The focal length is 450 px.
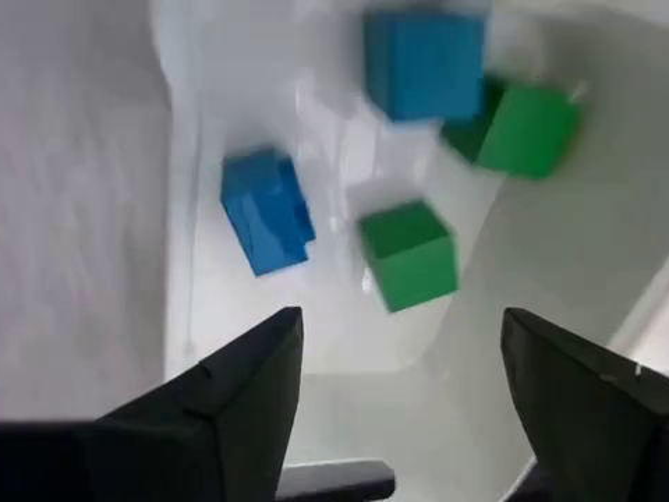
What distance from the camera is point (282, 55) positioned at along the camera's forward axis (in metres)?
0.15

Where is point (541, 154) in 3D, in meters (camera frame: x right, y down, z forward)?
(0.073, -0.034, 0.154)

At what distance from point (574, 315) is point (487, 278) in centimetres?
5.2

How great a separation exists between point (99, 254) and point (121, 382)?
0.07 metres

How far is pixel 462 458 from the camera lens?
0.20 meters

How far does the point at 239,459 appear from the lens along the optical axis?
66 millimetres

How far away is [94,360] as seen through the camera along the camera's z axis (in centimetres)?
20.9

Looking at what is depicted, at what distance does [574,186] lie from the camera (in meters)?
0.15

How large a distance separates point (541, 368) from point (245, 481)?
5.7 cm

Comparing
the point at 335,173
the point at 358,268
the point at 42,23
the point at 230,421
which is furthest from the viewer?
the point at 358,268

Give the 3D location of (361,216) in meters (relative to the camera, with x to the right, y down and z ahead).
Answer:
(0.012, -0.014, 0.191)

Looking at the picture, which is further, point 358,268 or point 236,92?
point 358,268

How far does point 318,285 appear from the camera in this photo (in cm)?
20.8

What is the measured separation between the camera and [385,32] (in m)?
0.13

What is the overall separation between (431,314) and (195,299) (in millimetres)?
115

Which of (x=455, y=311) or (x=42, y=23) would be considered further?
(x=455, y=311)

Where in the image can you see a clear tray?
(181, 209)

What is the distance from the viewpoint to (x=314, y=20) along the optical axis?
146 mm
